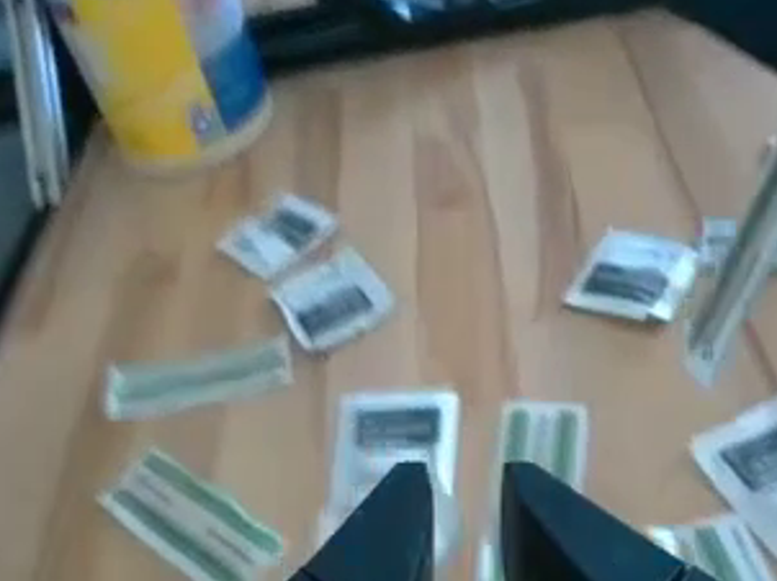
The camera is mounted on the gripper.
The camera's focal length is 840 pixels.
The thin packet @ 631,281 — how wide is it in reality? Roughly is fine.
2 inches.
Compare the green strip @ 219,507 with the green-and-white strip @ 163,386: which one is closer to the camera?
The green strip.
If I'm looking through this camera, how far away is the thin packet @ 631,281? Roughly is fine.
15 inches.
